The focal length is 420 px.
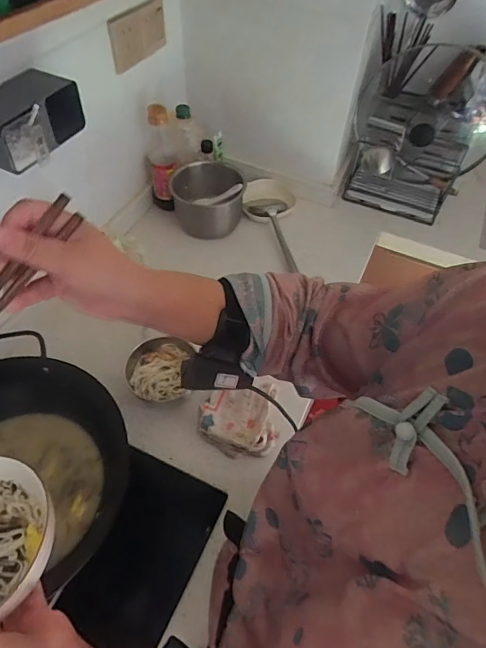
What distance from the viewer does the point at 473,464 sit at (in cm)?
23.3

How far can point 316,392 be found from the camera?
451mm

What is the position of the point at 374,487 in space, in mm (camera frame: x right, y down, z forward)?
(87, 109, 281)

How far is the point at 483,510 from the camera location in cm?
21.9

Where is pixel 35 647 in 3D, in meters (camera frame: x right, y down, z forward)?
(-0.157, 0.244, 0.320)

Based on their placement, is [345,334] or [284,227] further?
[284,227]

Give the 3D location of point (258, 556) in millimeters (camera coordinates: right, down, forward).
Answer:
(15, 229, 419)

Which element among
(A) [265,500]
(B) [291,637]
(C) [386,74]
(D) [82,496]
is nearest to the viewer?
(B) [291,637]

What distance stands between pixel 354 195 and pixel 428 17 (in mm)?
402

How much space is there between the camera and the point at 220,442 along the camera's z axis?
0.697 metres

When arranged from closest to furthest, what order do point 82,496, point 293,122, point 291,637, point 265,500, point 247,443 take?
point 291,637
point 265,500
point 82,496
point 247,443
point 293,122

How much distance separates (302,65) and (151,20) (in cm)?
34.3

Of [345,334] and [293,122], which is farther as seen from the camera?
[293,122]

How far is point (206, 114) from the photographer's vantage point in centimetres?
120.5

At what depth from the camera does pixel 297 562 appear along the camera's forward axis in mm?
365

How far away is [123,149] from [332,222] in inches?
21.88

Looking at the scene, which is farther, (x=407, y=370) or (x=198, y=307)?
(x=198, y=307)

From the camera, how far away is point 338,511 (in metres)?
0.298

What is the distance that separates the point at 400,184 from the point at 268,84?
427 mm

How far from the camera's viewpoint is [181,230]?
1.106 metres

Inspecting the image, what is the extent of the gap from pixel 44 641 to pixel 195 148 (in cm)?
99.9

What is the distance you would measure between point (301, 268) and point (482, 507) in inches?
38.00

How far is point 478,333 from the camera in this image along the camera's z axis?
26.0 cm
